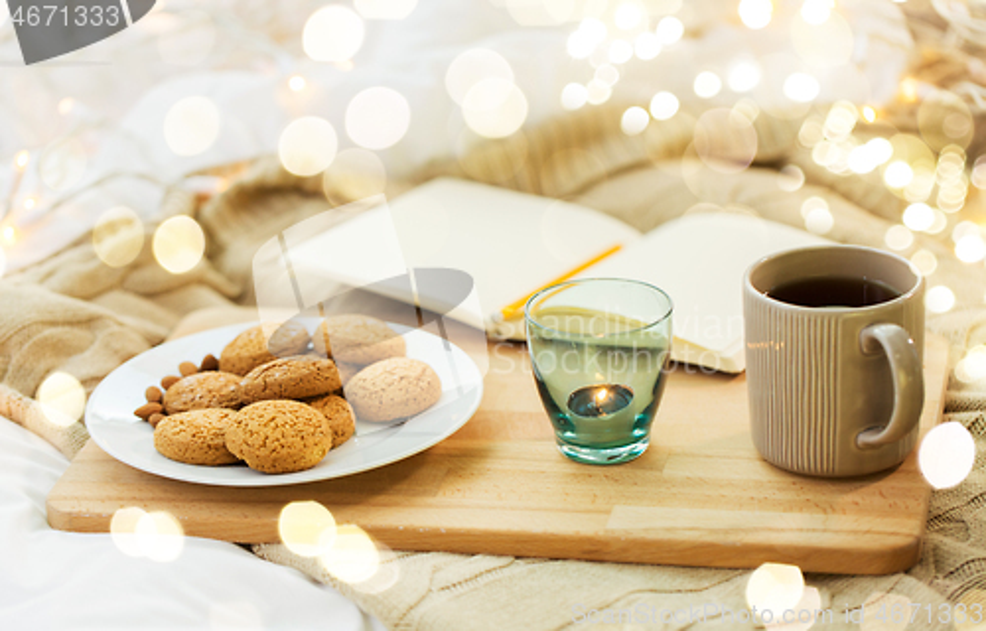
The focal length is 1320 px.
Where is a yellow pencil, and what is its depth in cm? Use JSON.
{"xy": [564, 277], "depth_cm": 76.1}
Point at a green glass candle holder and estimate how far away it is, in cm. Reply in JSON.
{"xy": [600, 363], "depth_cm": 58.5}
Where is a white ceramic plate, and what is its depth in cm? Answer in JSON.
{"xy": [338, 464], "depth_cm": 58.8}
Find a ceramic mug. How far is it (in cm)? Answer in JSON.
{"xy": [835, 359], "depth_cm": 55.5}
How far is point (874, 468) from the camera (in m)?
0.575
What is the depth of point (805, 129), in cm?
97.3
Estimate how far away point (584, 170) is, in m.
0.981
